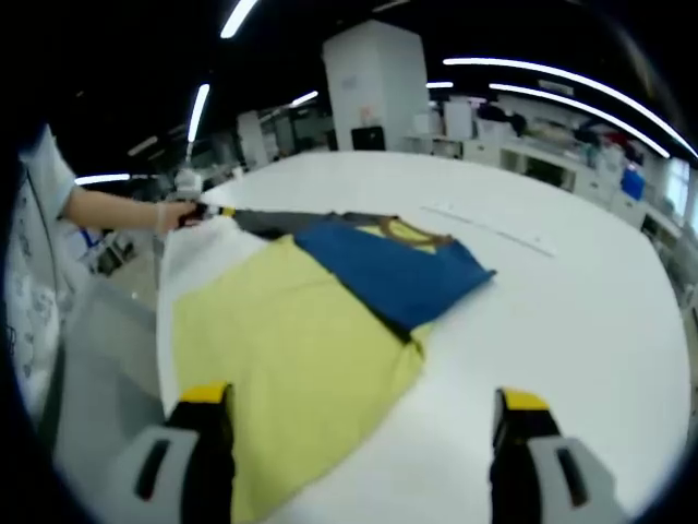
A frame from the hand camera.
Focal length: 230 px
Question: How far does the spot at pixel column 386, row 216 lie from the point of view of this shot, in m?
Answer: 0.435 m

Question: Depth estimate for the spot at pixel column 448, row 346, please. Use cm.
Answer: 20.9 cm

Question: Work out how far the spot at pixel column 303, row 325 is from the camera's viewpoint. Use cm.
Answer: 25.2 cm

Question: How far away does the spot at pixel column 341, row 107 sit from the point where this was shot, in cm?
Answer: 244.0 cm

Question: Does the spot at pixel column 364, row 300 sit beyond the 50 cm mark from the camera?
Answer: No

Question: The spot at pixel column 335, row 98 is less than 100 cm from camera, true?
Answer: No

